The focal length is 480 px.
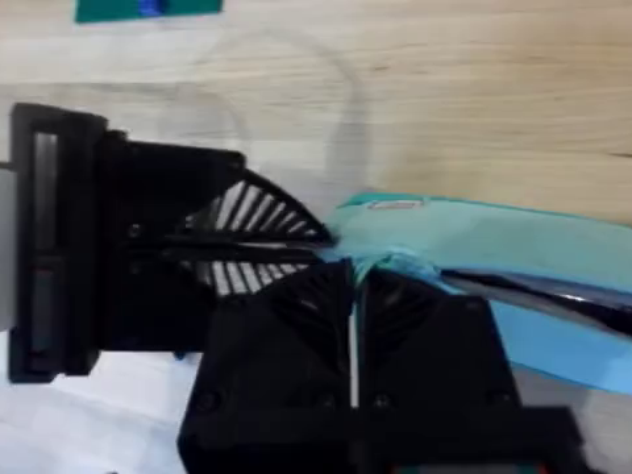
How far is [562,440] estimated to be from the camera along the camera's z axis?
96 mm

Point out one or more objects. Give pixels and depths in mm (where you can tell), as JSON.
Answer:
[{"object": "bag", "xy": [554, 257], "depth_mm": 216}, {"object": "dark open slit", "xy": [594, 306]}]

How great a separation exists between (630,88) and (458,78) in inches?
4.05

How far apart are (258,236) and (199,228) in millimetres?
27

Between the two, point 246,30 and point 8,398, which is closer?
point 246,30

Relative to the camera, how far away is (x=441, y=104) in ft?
1.052

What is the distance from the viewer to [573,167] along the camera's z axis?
285mm

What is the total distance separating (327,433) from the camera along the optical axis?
0.336 ft

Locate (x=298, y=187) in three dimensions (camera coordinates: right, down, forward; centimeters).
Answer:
(-1.3, -3.7, 35.9)

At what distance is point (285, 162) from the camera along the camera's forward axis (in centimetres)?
36.5

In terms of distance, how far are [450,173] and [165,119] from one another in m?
0.244

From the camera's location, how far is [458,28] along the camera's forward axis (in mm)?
320

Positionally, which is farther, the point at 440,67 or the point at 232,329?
the point at 440,67

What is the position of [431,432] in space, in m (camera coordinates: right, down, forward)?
(0.024, 0.041, 0.100)

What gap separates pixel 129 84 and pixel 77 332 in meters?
0.307

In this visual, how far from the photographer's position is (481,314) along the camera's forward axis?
0.451 feet

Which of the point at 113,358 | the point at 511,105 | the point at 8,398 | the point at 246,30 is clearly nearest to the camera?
the point at 511,105

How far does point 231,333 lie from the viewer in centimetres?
13.9
